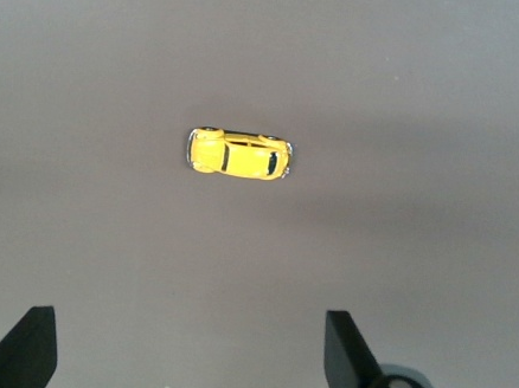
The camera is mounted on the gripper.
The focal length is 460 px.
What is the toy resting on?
A plain grey surface.
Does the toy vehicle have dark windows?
Yes, its windows look dark.
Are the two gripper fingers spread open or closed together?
The gripper fingers are spread open.
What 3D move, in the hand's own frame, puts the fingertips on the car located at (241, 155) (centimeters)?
For the tool tip to get to the car located at (241, 155), move it 3.1 centimeters right, 2.1 centimeters up and 31.4 centimeters forward.
